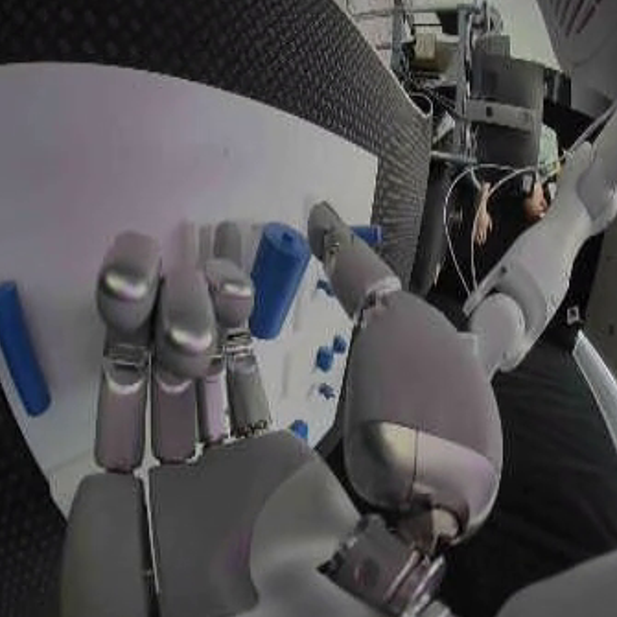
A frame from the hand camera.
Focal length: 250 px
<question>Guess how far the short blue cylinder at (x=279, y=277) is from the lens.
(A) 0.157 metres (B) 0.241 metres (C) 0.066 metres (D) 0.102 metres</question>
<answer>A</answer>
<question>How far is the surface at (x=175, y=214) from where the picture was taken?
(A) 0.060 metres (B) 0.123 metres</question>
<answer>B</answer>
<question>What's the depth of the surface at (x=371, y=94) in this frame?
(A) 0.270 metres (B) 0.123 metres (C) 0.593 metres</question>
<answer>A</answer>
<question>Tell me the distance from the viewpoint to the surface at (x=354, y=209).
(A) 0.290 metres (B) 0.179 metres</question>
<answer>A</answer>
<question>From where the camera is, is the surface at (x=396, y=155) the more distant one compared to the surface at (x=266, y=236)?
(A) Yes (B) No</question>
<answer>A</answer>
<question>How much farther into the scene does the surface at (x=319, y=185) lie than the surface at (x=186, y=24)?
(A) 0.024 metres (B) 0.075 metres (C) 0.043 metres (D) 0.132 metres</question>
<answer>D</answer>
